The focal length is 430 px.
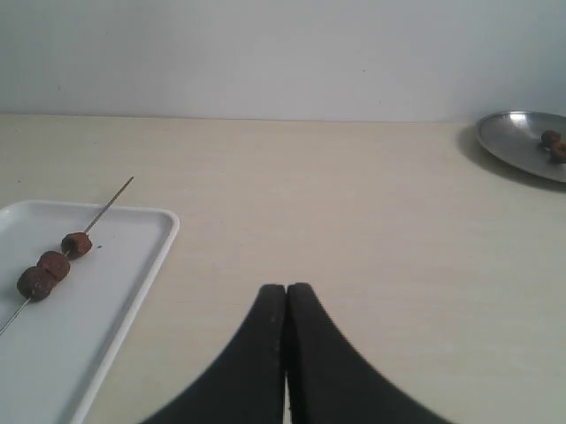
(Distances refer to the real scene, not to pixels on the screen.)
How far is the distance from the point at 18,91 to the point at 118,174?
27.0cm

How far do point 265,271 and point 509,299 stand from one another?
0.680ft

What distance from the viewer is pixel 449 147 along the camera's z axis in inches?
23.69

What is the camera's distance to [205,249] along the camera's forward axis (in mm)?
414

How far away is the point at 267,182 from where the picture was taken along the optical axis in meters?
0.518

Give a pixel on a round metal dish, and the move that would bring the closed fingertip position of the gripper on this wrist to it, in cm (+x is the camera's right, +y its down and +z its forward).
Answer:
(513, 140), offset (31.8, -10.9, 48.6)

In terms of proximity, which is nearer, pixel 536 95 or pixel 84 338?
pixel 84 338

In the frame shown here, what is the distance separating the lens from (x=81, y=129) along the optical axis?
0.635 metres

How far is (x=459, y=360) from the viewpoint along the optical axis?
318 mm

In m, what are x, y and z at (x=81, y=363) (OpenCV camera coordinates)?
(-0.140, 0.118, 0.309)

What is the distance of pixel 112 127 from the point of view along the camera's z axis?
25.18 inches

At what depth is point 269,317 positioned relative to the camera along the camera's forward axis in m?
0.095

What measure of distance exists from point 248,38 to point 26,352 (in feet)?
1.496

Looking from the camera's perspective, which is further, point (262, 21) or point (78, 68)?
point (78, 68)

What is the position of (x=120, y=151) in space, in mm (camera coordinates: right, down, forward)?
(-212, -58, 579)

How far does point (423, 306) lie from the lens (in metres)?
0.359

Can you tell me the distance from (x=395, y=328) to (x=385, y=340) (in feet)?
0.051

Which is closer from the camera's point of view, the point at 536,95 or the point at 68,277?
the point at 68,277
